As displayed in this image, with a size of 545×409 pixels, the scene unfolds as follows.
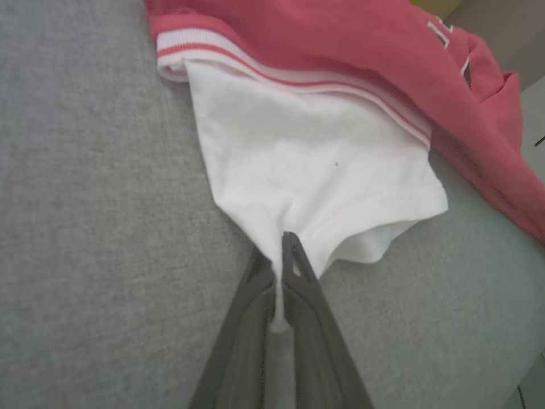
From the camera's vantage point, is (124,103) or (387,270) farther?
(387,270)

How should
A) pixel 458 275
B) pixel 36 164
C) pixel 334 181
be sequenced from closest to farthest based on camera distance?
pixel 36 164 → pixel 334 181 → pixel 458 275

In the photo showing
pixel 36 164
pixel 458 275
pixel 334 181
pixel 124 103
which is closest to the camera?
pixel 36 164

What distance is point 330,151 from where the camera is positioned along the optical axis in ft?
0.432

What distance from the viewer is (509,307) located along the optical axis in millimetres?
194

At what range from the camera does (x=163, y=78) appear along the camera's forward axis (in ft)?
0.369

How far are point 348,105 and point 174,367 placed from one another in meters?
0.132

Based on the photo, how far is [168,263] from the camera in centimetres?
8.9

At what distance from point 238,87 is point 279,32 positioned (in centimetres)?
3.4

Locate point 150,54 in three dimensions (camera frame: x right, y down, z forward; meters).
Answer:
(-0.049, -0.060, 0.113)

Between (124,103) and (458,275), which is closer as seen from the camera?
(124,103)

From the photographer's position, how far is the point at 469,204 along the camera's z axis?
202 millimetres

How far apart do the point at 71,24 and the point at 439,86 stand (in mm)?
163

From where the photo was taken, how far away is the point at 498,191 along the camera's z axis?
0.207 m

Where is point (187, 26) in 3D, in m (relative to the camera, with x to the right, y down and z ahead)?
(-0.033, -0.069, 0.110)

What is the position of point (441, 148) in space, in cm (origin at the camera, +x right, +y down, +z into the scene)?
(11.9, -4.0, 19.4)

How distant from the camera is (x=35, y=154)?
83 millimetres

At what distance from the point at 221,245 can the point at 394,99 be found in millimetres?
124

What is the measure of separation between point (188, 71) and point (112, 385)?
4.12 inches

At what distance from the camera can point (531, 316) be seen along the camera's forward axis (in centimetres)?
21.1

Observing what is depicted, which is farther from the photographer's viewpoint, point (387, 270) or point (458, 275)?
point (458, 275)

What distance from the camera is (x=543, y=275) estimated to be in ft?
0.813

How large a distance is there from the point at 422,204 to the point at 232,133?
0.102 meters
